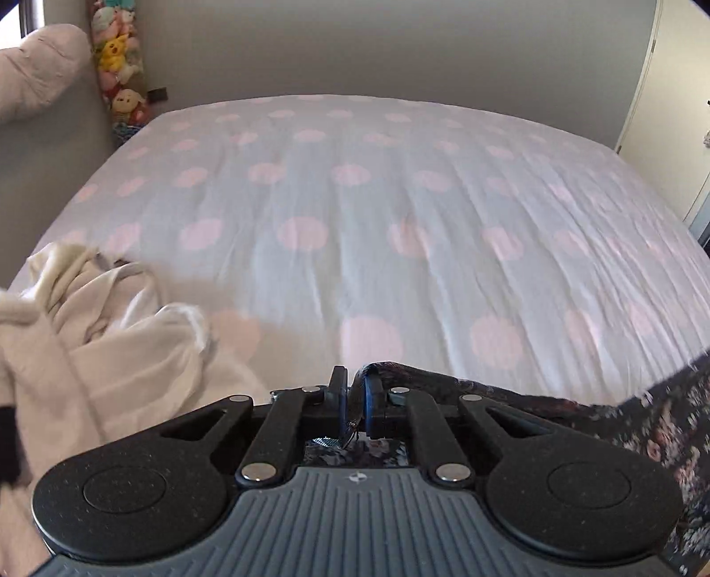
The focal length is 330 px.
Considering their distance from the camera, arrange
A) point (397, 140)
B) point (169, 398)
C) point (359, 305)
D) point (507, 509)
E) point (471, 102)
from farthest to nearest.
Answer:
point (471, 102) > point (397, 140) > point (359, 305) > point (169, 398) > point (507, 509)

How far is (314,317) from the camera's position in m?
0.35

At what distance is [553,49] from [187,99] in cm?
202.7

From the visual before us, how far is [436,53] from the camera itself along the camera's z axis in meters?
1.29

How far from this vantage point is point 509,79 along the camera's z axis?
1.35 m

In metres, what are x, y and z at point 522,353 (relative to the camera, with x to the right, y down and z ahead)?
(0.185, 0.062, 0.334)

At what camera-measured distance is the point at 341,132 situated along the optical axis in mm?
655

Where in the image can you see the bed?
[377, 221]

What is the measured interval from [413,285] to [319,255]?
0.394 ft

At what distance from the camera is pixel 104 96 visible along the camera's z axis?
1142 millimetres

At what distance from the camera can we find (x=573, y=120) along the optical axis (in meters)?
1.48

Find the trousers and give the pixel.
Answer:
[643,421]

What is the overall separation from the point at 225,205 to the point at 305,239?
0.15 m

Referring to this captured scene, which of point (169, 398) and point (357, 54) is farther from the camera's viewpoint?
point (357, 54)

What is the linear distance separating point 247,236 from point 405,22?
4.930 ft

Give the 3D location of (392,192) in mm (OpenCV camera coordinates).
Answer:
(55, -167, 503)

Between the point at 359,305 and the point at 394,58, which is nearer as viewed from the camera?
the point at 359,305

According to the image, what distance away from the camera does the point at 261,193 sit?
1.587ft

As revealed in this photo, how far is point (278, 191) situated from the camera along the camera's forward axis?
489 mm
